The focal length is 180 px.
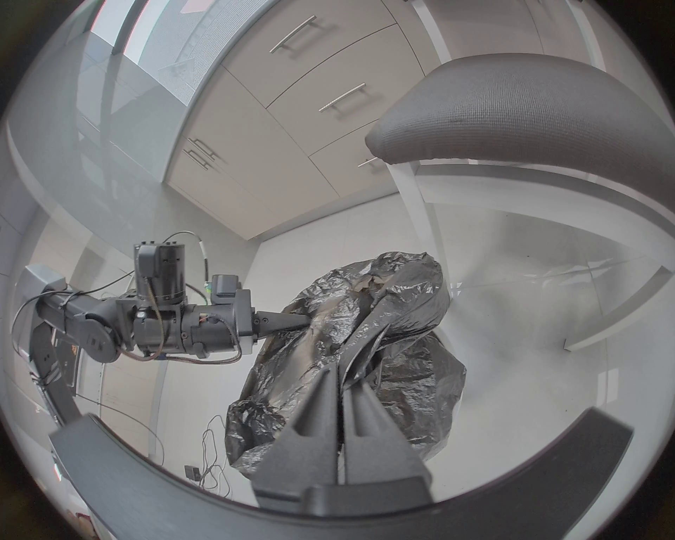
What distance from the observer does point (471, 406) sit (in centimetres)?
28.4

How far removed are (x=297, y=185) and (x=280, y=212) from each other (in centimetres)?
21.8

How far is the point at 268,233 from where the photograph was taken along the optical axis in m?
1.178

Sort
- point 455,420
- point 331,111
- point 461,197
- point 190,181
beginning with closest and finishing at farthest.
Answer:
point 461,197
point 455,420
point 331,111
point 190,181

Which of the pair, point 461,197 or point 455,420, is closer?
point 461,197

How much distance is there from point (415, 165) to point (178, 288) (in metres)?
0.281

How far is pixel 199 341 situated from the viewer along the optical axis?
16.4 cm

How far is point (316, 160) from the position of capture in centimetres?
60.3

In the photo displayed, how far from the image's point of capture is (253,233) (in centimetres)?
109.3

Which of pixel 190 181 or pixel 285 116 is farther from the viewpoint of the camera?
pixel 190 181

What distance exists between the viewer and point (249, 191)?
0.777m

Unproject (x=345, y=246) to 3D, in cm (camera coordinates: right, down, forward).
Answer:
(3.2, -10.1, 75.7)

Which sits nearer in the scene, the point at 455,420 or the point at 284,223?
the point at 455,420

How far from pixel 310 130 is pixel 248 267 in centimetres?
96.4

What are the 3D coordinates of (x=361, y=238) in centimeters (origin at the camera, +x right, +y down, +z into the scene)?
(9.4, -12.9, 72.5)

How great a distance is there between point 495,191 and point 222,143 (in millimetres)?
854

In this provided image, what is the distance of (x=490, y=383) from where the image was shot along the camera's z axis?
284 millimetres

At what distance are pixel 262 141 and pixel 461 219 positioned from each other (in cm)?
73.8

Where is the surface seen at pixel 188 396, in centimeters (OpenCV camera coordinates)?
(-112.1, 94.5, 94.2)

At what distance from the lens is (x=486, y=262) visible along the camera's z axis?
410 millimetres

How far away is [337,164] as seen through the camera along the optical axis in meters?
0.604

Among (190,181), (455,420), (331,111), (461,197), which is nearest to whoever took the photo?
(461,197)

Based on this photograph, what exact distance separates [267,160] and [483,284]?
0.832m
